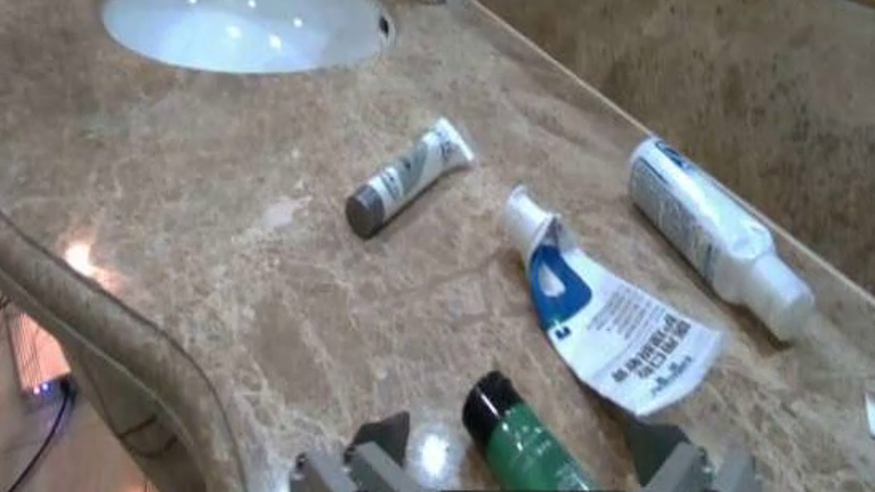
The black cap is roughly 17 mm across.
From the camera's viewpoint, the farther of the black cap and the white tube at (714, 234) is the white tube.
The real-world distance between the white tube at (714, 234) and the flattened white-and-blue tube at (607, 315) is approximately 86 mm.
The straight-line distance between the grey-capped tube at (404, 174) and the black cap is 158 mm.
